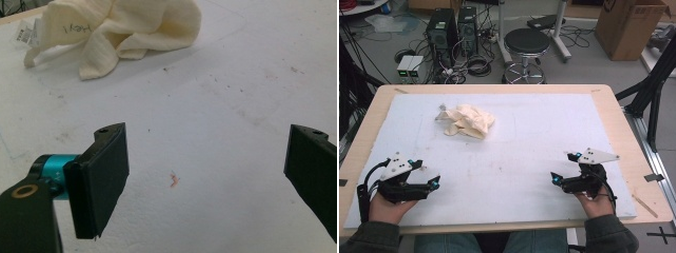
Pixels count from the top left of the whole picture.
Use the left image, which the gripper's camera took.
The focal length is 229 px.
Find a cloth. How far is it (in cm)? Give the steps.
Position in the image: (123, 32)
Opposite edges: (36, 40), (194, 40)
Size in the image = 194 - 36 = 158 px
True size ≈ 17.9 cm
Distance from the camera = focal length × true size / size in the image = 229 × 17.9 / 158 = 25.9 cm
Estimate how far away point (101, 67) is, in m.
0.253
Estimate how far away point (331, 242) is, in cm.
14.8
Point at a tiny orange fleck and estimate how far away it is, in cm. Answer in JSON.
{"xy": [175, 180], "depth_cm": 17.6}
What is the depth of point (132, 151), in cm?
19.3
